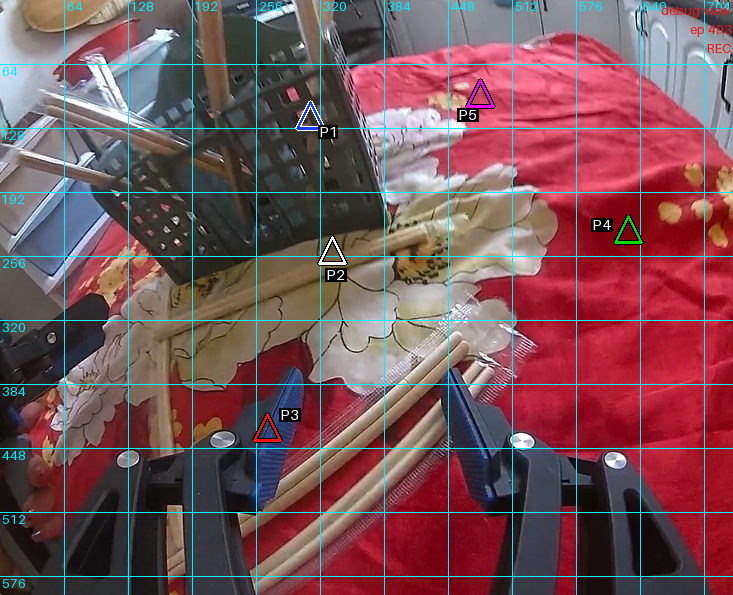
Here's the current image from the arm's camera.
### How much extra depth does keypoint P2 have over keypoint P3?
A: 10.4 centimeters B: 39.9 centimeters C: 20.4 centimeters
A

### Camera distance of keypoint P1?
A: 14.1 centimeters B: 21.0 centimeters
A

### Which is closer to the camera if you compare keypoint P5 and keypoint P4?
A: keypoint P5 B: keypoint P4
B

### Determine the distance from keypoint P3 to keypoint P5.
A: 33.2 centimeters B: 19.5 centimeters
A

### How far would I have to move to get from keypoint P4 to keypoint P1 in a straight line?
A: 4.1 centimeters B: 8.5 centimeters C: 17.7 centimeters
C

